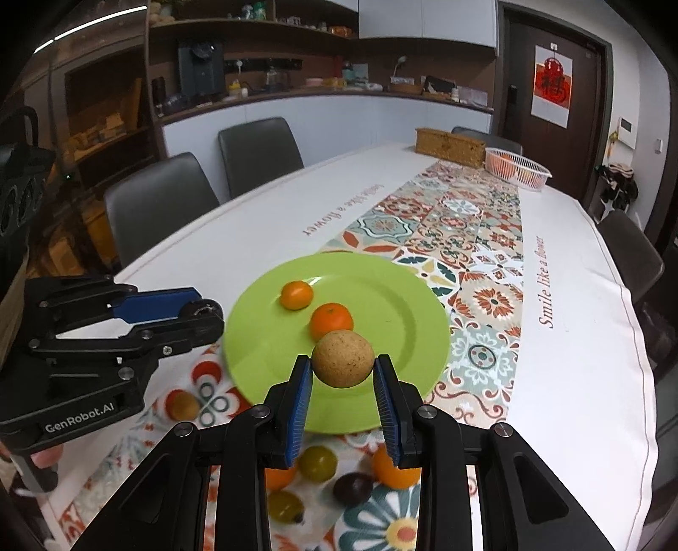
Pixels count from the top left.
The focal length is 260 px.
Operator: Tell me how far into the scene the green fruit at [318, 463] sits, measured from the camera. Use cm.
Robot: It's about 14.9 cm away.
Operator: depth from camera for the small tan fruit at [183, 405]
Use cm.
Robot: Looks like 17.5 cm.
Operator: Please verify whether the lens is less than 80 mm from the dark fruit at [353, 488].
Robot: no
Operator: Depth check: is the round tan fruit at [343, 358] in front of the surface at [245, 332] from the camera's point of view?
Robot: yes
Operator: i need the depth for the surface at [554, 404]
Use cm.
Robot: Looks like 18.1 cm.
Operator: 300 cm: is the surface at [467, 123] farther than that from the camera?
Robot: no
